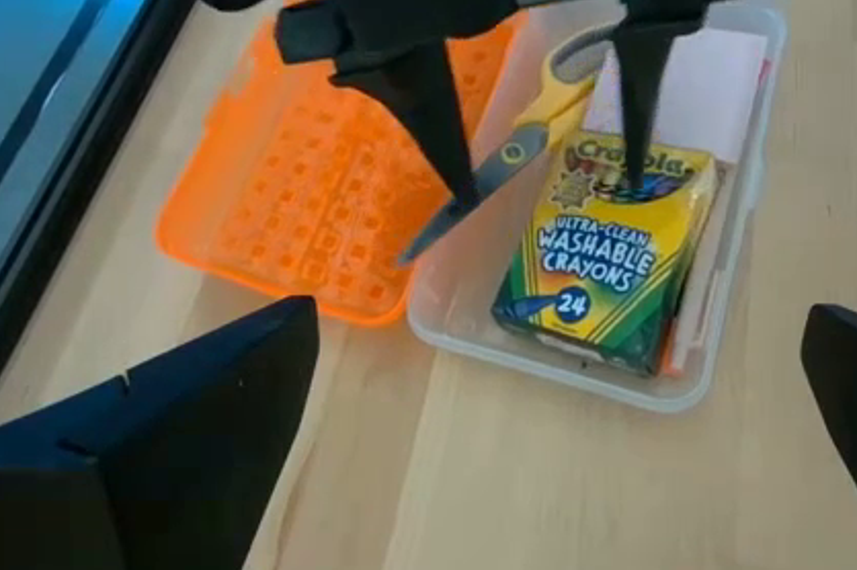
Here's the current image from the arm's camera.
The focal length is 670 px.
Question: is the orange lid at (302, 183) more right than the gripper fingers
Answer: No

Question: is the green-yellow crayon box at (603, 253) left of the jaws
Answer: No

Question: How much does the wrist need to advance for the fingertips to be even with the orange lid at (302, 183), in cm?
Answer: 25.6 cm

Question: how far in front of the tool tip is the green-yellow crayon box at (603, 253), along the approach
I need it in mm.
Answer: 167 mm

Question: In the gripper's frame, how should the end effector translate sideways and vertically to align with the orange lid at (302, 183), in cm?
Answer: Left by 12.2 cm / down by 5.1 cm

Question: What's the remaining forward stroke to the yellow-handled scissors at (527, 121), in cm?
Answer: 23.2 cm

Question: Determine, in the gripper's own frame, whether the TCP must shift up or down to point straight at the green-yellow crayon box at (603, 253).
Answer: Down

